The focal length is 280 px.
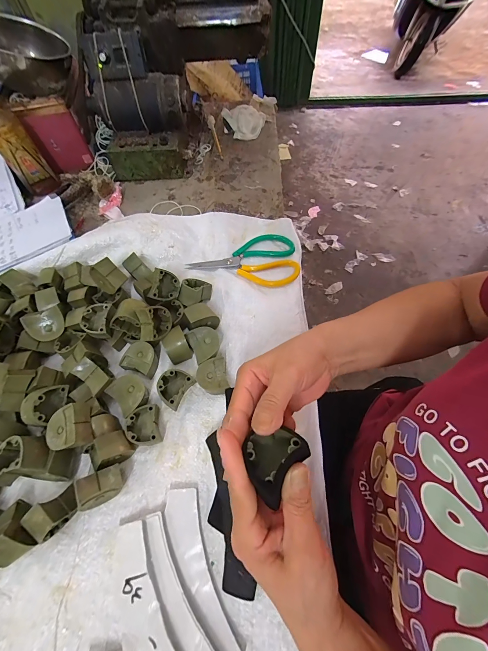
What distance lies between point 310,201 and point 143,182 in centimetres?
115.9

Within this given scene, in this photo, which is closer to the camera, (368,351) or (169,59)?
(368,351)

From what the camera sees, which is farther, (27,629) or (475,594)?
(27,629)

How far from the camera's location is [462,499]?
0.178 meters

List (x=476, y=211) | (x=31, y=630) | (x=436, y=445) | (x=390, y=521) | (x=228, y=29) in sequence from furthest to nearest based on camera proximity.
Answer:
1. (x=476, y=211)
2. (x=228, y=29)
3. (x=31, y=630)
4. (x=390, y=521)
5. (x=436, y=445)

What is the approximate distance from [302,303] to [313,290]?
86.1 centimetres

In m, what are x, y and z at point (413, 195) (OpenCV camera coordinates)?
(0.966, -0.749, 1.548)

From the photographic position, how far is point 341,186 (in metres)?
1.584

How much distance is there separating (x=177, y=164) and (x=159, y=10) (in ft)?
0.881

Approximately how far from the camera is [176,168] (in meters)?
0.570

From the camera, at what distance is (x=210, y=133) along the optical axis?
647mm

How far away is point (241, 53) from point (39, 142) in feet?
1.531

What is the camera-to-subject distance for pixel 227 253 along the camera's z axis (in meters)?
0.481

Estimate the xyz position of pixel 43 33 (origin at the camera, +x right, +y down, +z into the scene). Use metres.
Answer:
(-0.424, -0.618, 0.523)

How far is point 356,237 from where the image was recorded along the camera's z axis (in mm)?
1385

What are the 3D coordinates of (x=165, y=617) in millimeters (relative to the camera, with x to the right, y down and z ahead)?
(-75, 273, 279)

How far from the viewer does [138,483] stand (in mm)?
342

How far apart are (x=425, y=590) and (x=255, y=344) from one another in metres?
0.279

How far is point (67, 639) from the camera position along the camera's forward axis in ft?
0.936

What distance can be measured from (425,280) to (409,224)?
1.145 ft

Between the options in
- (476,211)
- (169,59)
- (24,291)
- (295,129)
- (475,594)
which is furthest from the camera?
(295,129)

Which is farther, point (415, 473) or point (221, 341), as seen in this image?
point (221, 341)

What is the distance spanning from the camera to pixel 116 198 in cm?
55.3
